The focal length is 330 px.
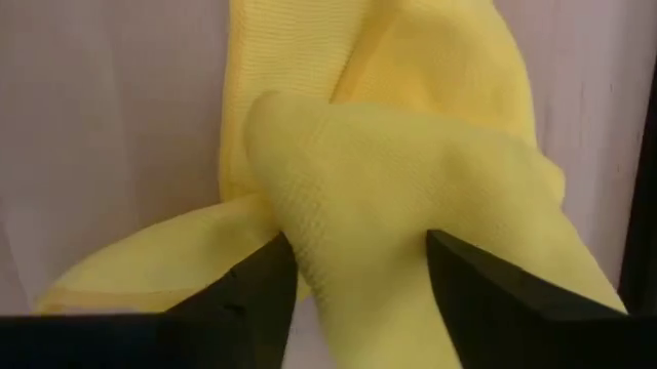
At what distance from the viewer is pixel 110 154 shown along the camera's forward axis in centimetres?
12.4

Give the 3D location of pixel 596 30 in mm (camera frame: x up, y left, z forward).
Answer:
(75, -129, 159)

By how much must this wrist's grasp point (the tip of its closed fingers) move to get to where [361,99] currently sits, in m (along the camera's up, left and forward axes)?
(0.052, -0.002, 0.021)

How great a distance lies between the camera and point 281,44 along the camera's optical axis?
0.407ft

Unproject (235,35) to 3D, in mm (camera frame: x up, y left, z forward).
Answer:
(55, 35, 121)

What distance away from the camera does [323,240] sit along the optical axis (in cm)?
9.4

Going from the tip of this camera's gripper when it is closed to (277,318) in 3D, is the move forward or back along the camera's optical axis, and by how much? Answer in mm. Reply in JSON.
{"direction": "back", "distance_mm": 26}

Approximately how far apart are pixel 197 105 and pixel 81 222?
63 millimetres

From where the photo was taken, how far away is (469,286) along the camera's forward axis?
0.256 feet

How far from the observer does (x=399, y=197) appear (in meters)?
0.104

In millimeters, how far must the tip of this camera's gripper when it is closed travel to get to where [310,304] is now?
63

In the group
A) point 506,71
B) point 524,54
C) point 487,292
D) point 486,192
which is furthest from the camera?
point 524,54

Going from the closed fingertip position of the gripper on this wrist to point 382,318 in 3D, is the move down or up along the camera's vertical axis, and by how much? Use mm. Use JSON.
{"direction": "down", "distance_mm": 24}

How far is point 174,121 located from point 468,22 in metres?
0.115

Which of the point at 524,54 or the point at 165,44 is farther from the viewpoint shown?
the point at 524,54

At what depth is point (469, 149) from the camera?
107mm

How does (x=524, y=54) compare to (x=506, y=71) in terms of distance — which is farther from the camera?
(x=524, y=54)

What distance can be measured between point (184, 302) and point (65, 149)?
0.322ft

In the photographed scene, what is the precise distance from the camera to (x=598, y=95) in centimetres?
16.8

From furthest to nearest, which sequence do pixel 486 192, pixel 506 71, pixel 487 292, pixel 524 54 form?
pixel 524 54 > pixel 506 71 > pixel 486 192 > pixel 487 292

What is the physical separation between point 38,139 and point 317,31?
0.354 feet

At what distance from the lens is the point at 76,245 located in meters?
0.127

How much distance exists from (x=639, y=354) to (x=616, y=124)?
183 mm

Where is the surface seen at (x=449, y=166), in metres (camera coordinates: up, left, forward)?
(0.006, -0.038, 0.106)

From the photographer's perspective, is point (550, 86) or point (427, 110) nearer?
point (427, 110)

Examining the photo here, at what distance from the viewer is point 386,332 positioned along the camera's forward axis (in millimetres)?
109
